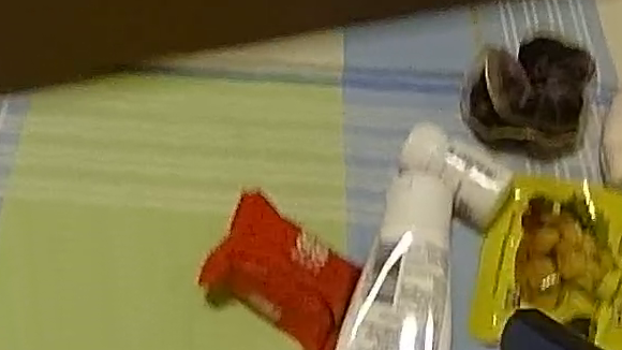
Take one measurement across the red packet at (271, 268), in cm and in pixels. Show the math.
True span: about 5.4 cm
Endpoints: (222, 238), (345, 315)
Span in pixels = sqrt((345 - 222)^2 + (315 - 238)^2) = 145 px
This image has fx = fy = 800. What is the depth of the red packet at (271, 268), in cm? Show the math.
Distance from the camera = focal length * true span / span in pixels = 800 * 5.4 / 145 = 29.8 cm
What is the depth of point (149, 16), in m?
0.350
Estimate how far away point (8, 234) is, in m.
0.320
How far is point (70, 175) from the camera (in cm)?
33.9
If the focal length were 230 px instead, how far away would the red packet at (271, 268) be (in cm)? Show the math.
Distance from the camera = focal length * true span / span in pixels = 230 * 5.4 / 145 = 8.6 cm
